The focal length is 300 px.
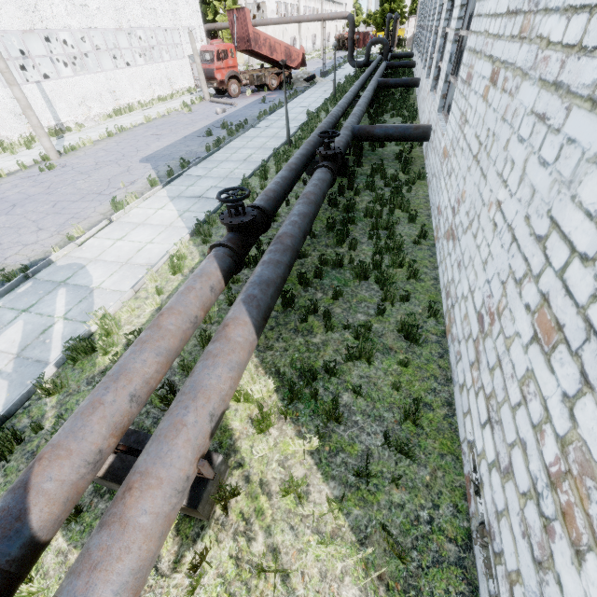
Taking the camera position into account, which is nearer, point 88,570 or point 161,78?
point 88,570

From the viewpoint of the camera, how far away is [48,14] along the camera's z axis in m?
19.0

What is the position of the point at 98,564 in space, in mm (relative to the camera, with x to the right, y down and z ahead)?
(-1504, 2002, 2244)

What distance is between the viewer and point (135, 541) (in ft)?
7.83

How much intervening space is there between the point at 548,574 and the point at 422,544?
1483mm

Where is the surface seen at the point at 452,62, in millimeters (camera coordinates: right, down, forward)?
(4857, -7439, 9391)

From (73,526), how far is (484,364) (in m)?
5.21

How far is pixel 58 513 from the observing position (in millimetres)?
2721

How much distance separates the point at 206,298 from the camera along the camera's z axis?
15.6 ft

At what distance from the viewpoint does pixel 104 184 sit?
12.2 m

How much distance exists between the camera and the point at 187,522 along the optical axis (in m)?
3.48

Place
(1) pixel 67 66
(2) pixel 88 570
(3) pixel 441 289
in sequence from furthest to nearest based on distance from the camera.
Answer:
(1) pixel 67 66 → (3) pixel 441 289 → (2) pixel 88 570

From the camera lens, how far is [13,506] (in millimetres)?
2566

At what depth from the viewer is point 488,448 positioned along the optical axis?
3135 millimetres

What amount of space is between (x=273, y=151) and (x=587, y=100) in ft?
40.3

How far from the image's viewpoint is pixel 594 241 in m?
2.00

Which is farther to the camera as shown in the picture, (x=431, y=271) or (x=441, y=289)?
(x=431, y=271)

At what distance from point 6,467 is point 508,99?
8.30 meters

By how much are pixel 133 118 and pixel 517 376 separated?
28146 millimetres

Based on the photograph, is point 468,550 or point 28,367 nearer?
point 468,550

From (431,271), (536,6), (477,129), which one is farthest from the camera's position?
(431,271)

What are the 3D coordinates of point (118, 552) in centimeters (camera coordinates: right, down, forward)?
(-140, 197, 231)

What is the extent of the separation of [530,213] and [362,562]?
395 cm
